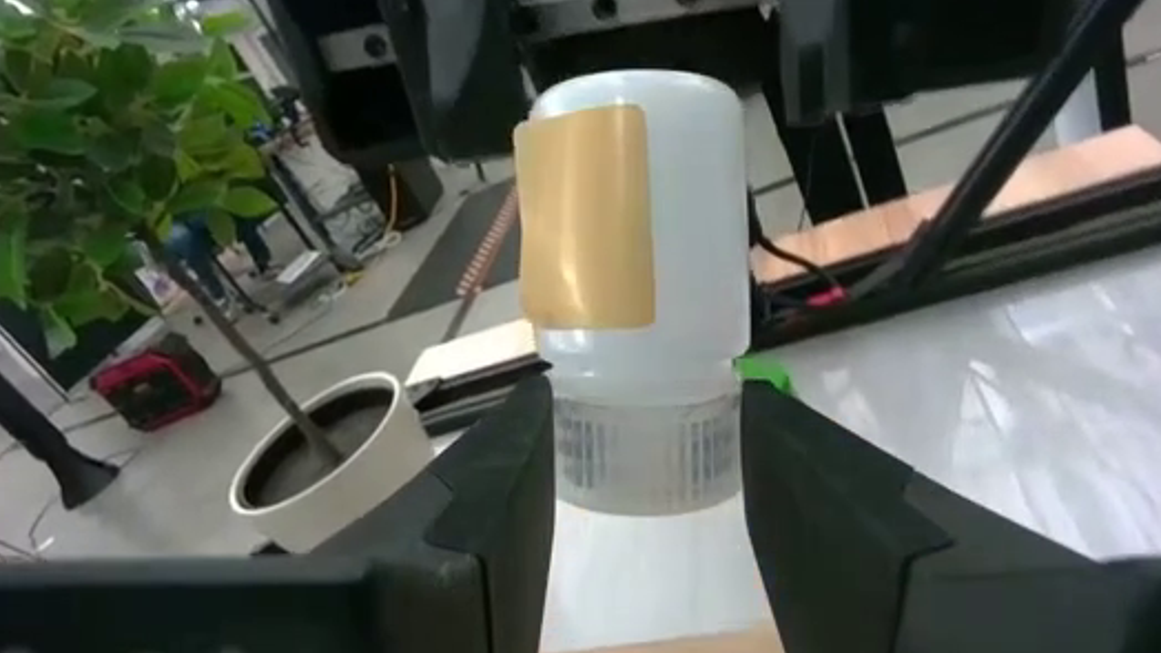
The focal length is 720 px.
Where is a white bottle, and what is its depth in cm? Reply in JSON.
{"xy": [630, 280], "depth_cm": 10.1}
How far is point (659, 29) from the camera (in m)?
0.17
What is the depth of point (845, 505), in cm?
6.9
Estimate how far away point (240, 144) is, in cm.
42.8
